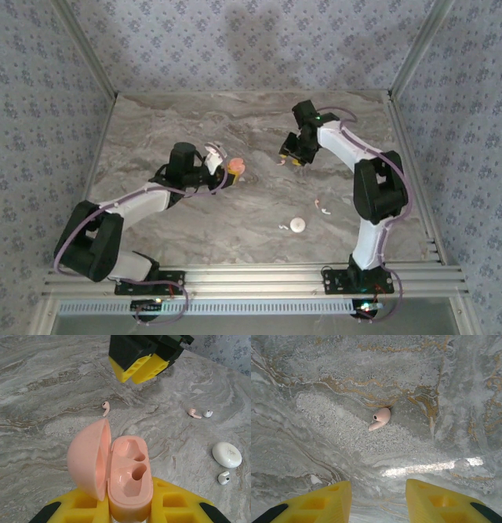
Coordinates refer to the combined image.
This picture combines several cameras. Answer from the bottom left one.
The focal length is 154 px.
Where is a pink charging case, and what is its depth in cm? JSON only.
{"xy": [127, 472], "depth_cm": 6.9}
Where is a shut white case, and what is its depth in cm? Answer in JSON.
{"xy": [226, 454], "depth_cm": 26.7}
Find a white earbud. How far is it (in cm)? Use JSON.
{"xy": [207, 413], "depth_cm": 33.8}
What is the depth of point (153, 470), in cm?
24.3
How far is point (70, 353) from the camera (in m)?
0.40
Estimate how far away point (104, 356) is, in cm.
42.1
